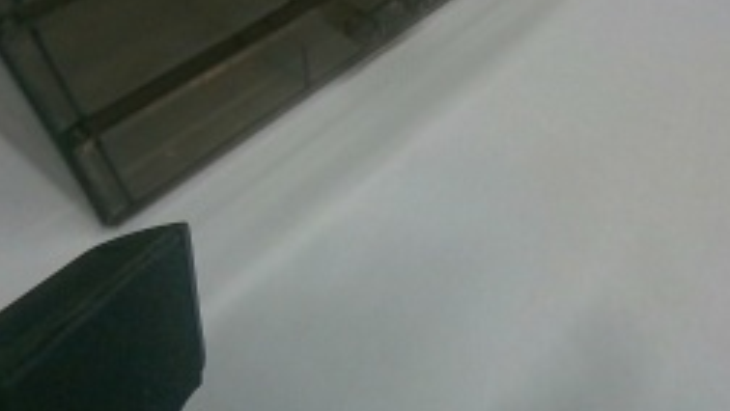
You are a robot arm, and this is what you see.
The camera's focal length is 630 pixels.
[request] If you stretched a string from the box @ x=230, y=10 straight to pixel x=120, y=369, how long would it be?
[reply] About 0.136 meters
[request] How far away does the box @ x=230, y=10 sit from the point where this was shot?
[reply] About 0.188 meters
[request] Which has the lower depth value, pixel x=519, y=389 or pixel x=175, y=322?
[reply] Pixel x=175, y=322
[request] which is nearer, pixel x=372, y=189 or pixel x=244, y=392
[reply] Pixel x=244, y=392
[request] How far would I have to move to get from pixel x=175, y=322 to pixel x=519, y=389 in a straight line?
[reply] About 0.111 meters
[request] the depth at pixel x=236, y=371?
[reply] About 0.171 meters
